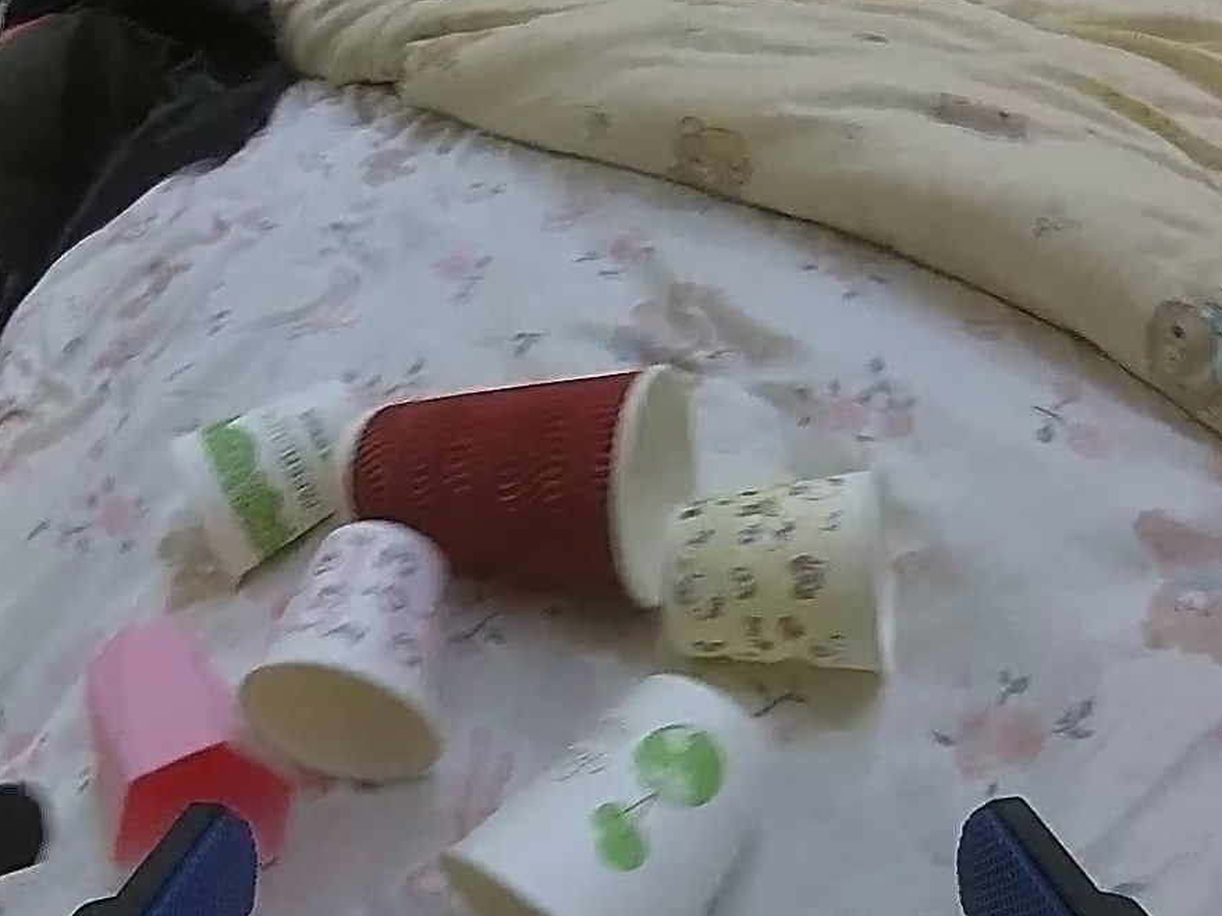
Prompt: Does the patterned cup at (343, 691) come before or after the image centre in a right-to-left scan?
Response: after

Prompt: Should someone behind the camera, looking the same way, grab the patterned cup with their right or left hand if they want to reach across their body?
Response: right

